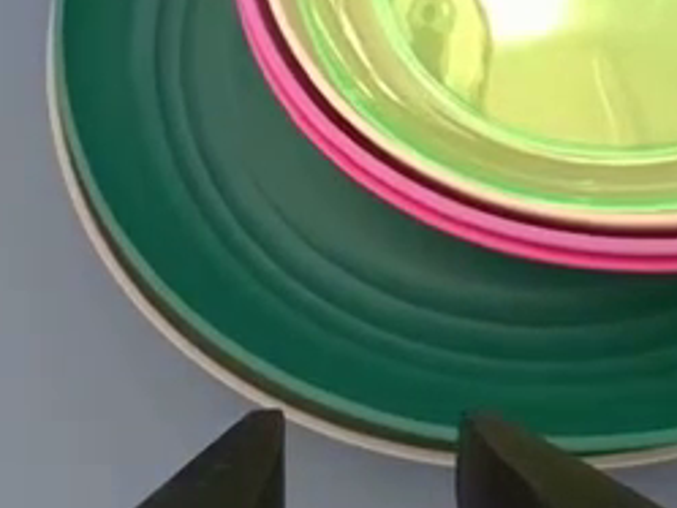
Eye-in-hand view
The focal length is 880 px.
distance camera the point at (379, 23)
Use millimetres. 212 mm
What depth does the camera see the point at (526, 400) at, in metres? 0.190 m
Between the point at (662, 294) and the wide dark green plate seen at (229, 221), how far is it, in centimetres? 10.5 cm
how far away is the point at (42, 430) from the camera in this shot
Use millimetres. 252 mm
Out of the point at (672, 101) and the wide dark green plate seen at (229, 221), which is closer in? the point at (672, 101)
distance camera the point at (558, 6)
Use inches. 8.2 in
